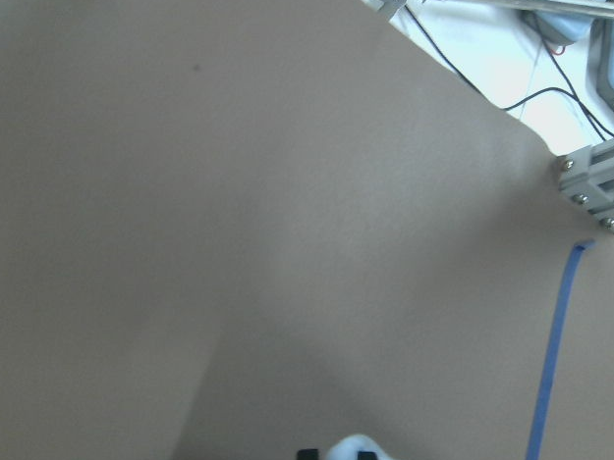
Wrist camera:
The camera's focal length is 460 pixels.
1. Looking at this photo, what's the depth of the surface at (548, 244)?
approximately 0.316 m
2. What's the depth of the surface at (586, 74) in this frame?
approximately 0.581 m
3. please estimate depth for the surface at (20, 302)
approximately 0.181 m
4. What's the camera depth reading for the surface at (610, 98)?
approximately 0.576 m
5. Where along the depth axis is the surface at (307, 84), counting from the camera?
approximately 0.266 m
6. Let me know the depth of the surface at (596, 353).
approximately 0.310 m
